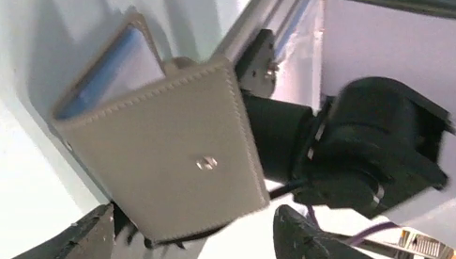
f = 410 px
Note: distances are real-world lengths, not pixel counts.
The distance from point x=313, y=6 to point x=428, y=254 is 412.4 cm.
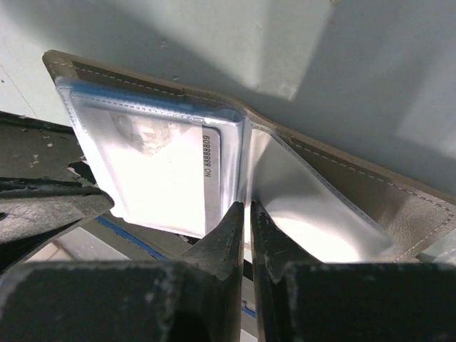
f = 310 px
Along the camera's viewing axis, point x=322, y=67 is 8.6 cm out.
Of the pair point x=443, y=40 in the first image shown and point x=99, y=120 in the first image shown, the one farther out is point x=443, y=40 in the first image shown.
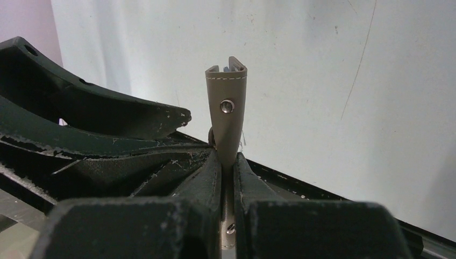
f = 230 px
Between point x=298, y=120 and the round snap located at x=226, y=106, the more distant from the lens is point x=298, y=120.
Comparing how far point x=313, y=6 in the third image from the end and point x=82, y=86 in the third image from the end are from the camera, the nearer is point x=82, y=86 in the third image from the end.
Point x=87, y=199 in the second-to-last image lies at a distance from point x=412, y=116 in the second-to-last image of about 11.6 cm.
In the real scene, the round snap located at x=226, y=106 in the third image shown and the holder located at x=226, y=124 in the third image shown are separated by 0.9 cm, point to point.
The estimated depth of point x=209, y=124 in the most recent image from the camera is 37.1 cm.
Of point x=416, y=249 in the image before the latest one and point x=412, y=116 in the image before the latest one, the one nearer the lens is point x=412, y=116 in the image before the latest one.
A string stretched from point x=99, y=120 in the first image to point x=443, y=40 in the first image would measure 51.9 cm.
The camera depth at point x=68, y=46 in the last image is 55.6 cm.
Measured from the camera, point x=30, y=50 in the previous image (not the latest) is 15.6 cm away.
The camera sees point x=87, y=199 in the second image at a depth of 12.2 cm.
